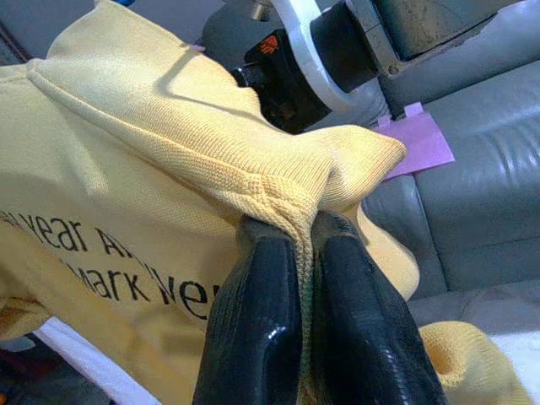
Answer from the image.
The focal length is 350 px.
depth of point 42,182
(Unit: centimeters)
approx. 17.8 cm
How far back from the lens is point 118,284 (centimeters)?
approx. 19.5 cm
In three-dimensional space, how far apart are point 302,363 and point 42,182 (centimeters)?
approx. 17.1 cm
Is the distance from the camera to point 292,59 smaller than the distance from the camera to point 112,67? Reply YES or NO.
NO
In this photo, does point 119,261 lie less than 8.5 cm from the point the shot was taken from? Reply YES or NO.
NO
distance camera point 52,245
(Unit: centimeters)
approx. 21.3 cm
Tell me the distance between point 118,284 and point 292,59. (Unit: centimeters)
approx. 16.7 cm
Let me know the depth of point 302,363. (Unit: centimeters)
approx. 7.3 cm
